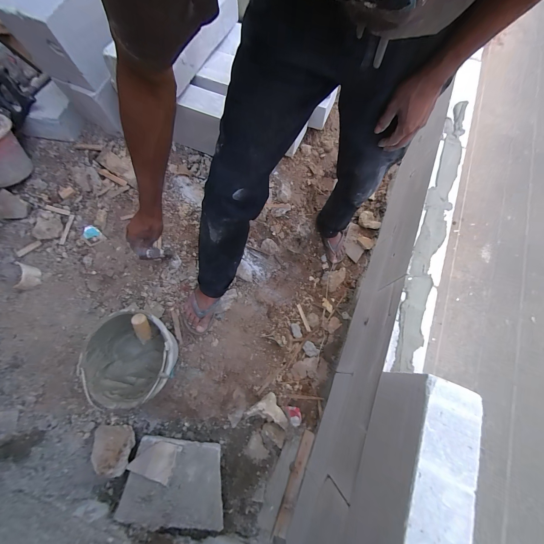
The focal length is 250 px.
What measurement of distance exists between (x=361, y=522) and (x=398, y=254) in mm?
710

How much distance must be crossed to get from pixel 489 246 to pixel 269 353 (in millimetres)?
2147

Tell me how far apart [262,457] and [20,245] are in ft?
3.74

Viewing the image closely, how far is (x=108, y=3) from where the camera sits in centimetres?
27.5

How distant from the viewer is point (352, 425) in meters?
0.67

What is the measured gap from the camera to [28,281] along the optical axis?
794 mm

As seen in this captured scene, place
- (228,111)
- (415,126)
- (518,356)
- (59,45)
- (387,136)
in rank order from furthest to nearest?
(518,356) → (59,45) → (387,136) → (415,126) → (228,111)

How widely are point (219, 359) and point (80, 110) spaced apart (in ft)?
3.49

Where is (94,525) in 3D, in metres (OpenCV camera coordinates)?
(-0.465, 0.663, 0.644)

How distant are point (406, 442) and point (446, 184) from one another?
31.70 inches

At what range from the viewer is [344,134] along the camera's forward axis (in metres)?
0.59

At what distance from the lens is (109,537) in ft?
2.03

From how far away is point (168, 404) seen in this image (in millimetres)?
797

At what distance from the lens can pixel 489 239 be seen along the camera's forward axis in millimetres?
2066

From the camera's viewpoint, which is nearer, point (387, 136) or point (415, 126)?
point (415, 126)

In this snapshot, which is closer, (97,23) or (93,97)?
(97,23)

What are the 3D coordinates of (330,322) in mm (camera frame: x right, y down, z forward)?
(258, 221, 1083)

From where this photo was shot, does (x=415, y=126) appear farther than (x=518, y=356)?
No

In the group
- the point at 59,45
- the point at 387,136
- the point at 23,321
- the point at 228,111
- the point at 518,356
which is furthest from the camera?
the point at 518,356

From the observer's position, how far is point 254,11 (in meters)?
0.38

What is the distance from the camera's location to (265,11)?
374 millimetres

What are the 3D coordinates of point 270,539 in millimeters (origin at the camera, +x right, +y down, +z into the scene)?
(-6, 873, 802)

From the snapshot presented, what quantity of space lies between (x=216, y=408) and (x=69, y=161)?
1.07 metres
